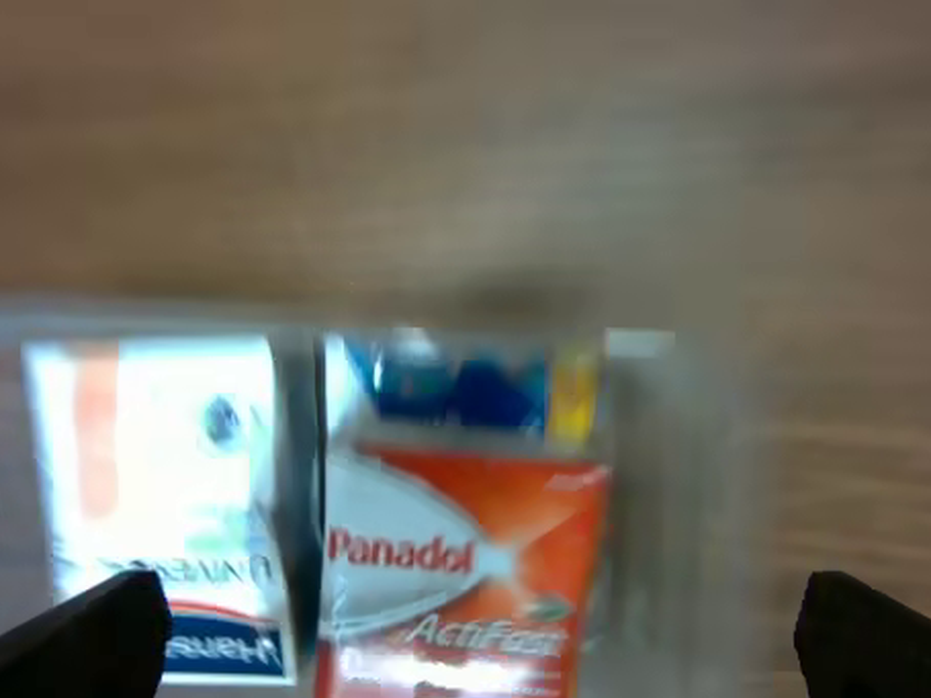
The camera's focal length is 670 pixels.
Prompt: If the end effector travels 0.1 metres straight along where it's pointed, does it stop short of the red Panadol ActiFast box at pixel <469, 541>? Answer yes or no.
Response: No

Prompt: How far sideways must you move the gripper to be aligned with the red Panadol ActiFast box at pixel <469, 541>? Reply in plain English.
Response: With respect to the gripper tips, the lateral displacement of the red Panadol ActiFast box at pixel <469, 541> is 0.001 metres left.

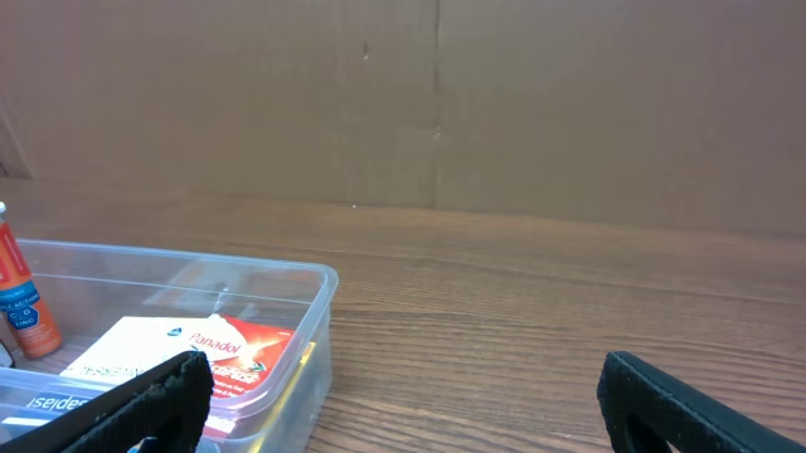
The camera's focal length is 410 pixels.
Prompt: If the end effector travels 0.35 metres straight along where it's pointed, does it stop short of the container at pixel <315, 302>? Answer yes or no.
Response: No

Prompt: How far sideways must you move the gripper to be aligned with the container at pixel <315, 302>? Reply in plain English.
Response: With respect to the gripper tips, the lateral displacement of the container at pixel <315, 302> is 0.053 metres left.

